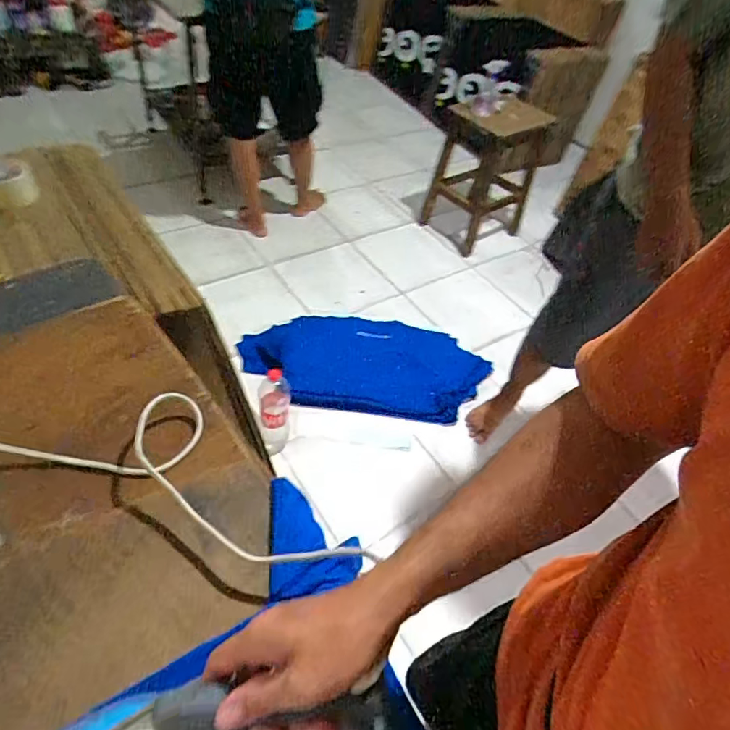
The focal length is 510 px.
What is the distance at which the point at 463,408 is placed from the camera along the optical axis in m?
1.700

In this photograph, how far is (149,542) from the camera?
524 mm

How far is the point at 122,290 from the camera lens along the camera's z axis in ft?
2.548

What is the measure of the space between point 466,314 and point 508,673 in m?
1.692

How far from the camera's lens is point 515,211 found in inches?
98.77

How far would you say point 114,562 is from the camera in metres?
0.511

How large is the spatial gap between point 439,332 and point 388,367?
30.1cm

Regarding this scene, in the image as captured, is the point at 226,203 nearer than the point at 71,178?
No

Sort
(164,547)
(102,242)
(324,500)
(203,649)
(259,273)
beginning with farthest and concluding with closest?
(259,273) → (324,500) → (102,242) → (164,547) → (203,649)

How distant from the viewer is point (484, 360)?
1.881 m

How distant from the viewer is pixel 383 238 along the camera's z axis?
90.09 inches

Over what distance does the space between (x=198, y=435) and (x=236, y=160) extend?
1855mm

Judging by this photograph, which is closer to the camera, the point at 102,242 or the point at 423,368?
the point at 102,242

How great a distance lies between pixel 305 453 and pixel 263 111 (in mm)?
1865

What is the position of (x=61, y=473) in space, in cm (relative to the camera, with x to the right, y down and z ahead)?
(-33.6, 12.0, 56.2)

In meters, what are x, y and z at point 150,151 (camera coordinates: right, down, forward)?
(-1.023, -1.019, 2.421)

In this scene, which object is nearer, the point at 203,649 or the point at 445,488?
the point at 203,649

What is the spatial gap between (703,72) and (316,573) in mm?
955

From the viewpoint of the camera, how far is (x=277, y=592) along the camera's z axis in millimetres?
513

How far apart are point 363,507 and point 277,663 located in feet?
4.078

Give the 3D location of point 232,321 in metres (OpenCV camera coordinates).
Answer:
(-0.533, -0.176, 2.032)

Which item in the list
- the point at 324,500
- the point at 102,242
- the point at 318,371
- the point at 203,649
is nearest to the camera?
the point at 203,649

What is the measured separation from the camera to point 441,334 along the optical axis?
6.441ft
